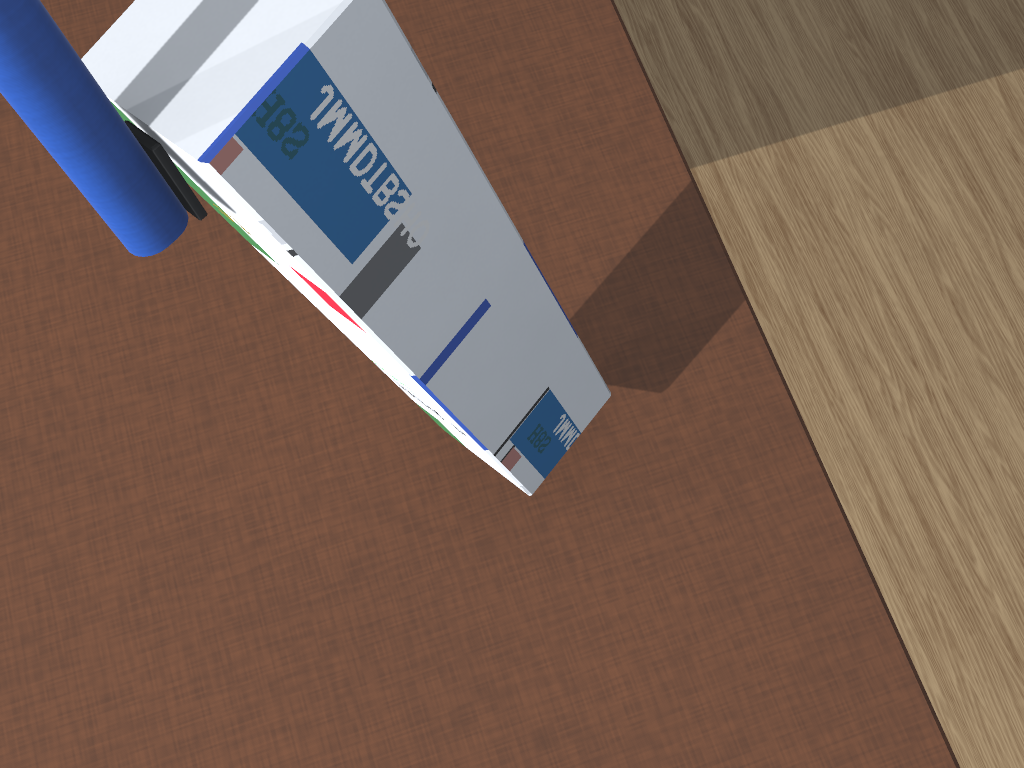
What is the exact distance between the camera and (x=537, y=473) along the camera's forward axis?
324 mm

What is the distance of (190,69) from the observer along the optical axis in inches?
6.94

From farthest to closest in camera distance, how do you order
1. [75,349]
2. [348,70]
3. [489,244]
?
1. [75,349]
2. [489,244]
3. [348,70]

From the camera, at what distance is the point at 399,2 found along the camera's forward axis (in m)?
0.425

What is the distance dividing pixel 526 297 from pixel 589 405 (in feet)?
0.235

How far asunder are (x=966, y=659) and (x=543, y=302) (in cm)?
114.7

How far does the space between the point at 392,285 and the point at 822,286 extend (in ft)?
4.117

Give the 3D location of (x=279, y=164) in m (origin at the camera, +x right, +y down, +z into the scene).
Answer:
(-0.039, -0.037, 0.179)

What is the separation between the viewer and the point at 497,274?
24.8cm

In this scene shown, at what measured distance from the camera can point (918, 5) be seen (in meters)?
1.543

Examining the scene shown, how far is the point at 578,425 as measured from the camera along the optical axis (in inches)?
12.91

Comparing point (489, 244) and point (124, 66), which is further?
point (489, 244)

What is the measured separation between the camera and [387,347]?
23.1cm

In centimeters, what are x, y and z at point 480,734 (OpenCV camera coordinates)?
(-1.0, 11.0, 33.2)

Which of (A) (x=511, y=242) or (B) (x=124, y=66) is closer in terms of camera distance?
(B) (x=124, y=66)

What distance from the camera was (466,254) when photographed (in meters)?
0.234

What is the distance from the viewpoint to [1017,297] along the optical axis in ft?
4.556

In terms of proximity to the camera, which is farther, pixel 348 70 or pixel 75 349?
pixel 75 349

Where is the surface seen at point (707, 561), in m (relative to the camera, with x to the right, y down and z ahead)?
(0.065, 0.059, 0.350)

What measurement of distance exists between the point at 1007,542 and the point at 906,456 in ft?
0.501

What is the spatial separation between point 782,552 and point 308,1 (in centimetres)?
24.6

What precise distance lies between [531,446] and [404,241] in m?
0.110

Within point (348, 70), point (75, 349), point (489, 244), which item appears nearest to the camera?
point (348, 70)
